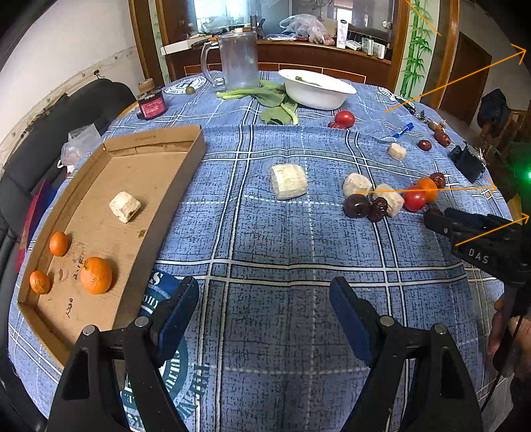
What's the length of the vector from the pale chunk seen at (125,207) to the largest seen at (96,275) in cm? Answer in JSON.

{"value_cm": 7.7}

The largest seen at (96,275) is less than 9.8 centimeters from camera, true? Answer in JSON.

{"value": false}

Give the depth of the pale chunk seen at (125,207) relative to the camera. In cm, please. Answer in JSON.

{"value_cm": 17.5}

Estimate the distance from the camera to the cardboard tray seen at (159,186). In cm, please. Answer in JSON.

{"value_cm": 22.1}

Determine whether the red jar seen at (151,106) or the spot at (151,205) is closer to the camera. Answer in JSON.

{"value": "spot at (151,205)"}

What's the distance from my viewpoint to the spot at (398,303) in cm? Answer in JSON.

{"value_cm": 14.0}

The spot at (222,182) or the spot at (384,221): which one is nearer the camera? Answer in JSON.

{"value": "spot at (384,221)"}

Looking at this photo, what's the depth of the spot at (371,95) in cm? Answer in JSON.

{"value_cm": 39.9}

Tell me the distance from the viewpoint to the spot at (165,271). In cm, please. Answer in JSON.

{"value_cm": 16.4}

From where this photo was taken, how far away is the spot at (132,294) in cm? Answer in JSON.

{"value_cm": 13.0}

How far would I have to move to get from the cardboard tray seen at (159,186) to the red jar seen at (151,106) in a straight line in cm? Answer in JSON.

{"value_cm": 25.2}

